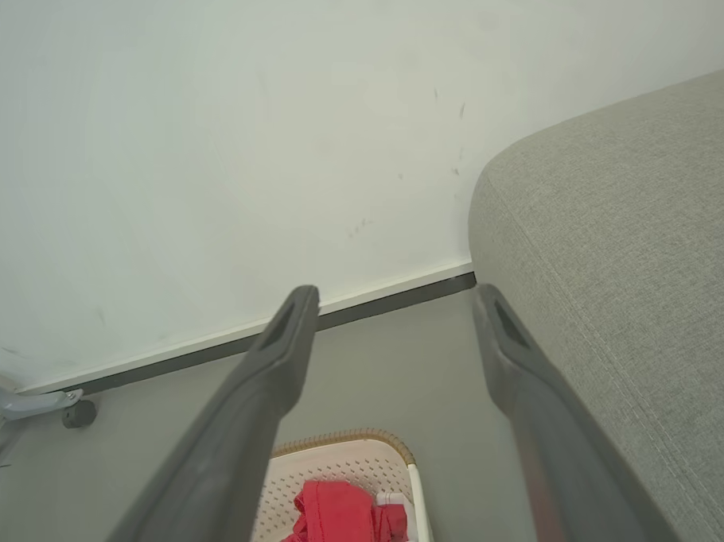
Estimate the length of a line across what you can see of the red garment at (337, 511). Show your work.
Real size ≈ 13.0 cm
Endpoints: (299, 511), (404, 511)
Size in pixels = 404 - 299 = 105 px
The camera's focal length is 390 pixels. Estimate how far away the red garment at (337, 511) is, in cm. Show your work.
Depth = focal length × real size / size in pixels = 390 × 13.0 / 105 = 48.3 cm
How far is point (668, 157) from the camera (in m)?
0.312
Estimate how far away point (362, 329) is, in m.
0.782
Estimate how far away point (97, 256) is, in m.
0.673
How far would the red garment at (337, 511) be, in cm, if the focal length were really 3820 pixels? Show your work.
Depth = focal length × real size / size in pixels = 3820 × 13.0 / 105 = 473.0 cm
